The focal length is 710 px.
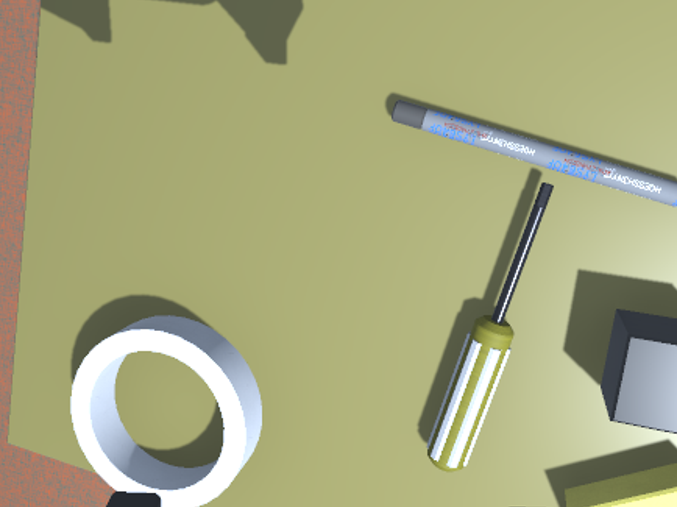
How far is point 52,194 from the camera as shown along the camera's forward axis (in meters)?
0.375

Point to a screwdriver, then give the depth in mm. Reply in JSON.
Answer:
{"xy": [481, 364], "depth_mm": 318}

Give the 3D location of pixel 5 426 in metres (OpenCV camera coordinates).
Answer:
(-0.636, 0.330, 1.337)

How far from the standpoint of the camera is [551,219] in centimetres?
31.6

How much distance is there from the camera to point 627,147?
303 millimetres

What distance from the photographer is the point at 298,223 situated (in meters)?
0.345

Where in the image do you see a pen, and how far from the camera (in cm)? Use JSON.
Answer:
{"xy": [551, 156], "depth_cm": 30.2}

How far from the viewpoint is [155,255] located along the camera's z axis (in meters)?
0.368

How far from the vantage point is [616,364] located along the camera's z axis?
295 millimetres

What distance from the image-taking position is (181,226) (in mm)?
361

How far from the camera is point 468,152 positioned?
31.9cm

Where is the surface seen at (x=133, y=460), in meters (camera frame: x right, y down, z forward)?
(-0.112, 0.113, 0.383)

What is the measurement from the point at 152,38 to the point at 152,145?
0.172 ft

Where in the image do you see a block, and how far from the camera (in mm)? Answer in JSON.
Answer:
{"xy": [665, 373], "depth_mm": 282}

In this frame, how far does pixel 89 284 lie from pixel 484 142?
221 mm
